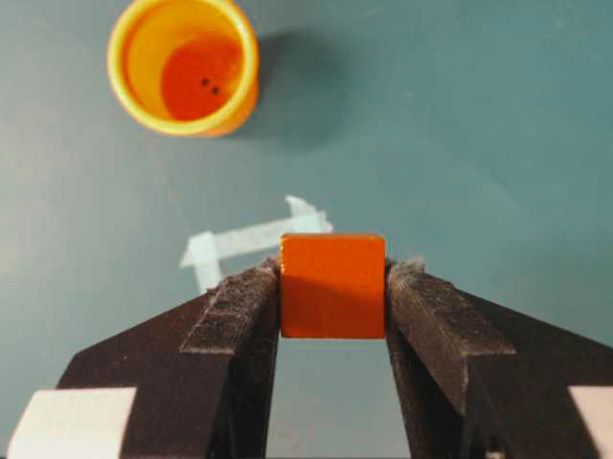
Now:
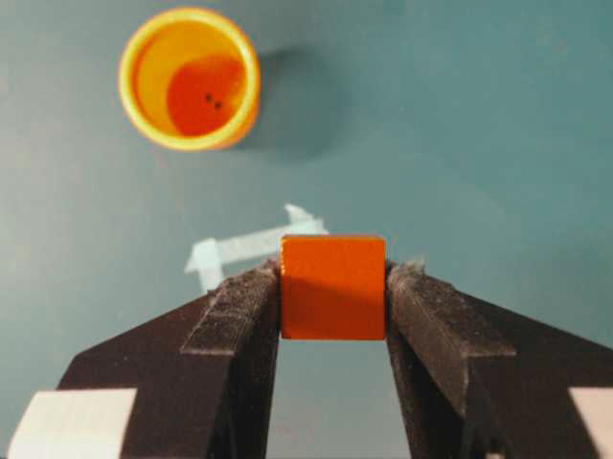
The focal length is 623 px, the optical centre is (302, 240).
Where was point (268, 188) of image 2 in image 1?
[267, 179]
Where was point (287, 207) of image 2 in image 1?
[288, 198]
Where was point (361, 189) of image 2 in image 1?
[366, 181]
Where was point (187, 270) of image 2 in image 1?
[182, 264]
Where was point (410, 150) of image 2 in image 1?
[417, 139]
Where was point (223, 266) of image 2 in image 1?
[220, 260]
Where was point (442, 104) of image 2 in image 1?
[452, 91]
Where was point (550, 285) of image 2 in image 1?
[565, 283]
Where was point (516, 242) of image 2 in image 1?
[529, 237]
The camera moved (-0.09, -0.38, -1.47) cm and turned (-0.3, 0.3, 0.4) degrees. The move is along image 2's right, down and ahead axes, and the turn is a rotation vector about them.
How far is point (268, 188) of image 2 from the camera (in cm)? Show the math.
Same point in image 1: (267, 179)
Lens distortion: small
Without the rotation = (267, 179) rotated by (0.3, -0.3, -0.4) degrees = (263, 176)
Shift in y = 176 - 188 = -12 px
Pixels from centre = 176 - 240 = -64 px
Depth = (focal length * move down - pixels from centre * move ahead) / shift = (623 * (-0.38) - (-64) * (-1.47)) / (-12) = (-236.74 - 94.08) / (-12) = -330.82 / (-12) = 27.6 cm
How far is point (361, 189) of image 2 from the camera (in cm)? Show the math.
Same point in image 1: (366, 181)
Lens distortion: small
Without the rotation = (366, 181) rotated by (0.3, -0.3, -0.4) degrees = (362, 177)
Shift in y = 177 - 189 = -12 px
Pixels from centre = 177 - 240 = -63 px
Depth = (focal length * move down - pixels from centre * move ahead) / shift = (623 * (-0.38) - (-63) * (-1.47)) / (-12) = (-236.74 - 92.61) / (-12) = -329.35 / (-12) = 27.4 cm
